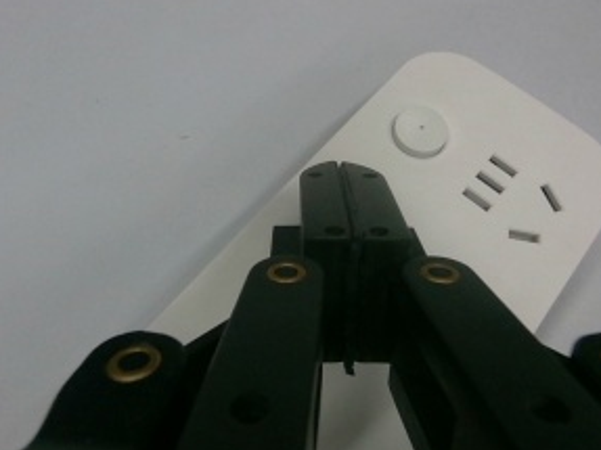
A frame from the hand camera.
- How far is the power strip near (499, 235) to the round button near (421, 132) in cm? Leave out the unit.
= 3.4
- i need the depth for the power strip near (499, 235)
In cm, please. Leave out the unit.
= 11.4
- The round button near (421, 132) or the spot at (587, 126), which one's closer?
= round button near (421, 132)
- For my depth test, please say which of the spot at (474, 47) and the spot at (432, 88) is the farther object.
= spot at (474, 47)
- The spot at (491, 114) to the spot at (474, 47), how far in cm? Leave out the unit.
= 6.3
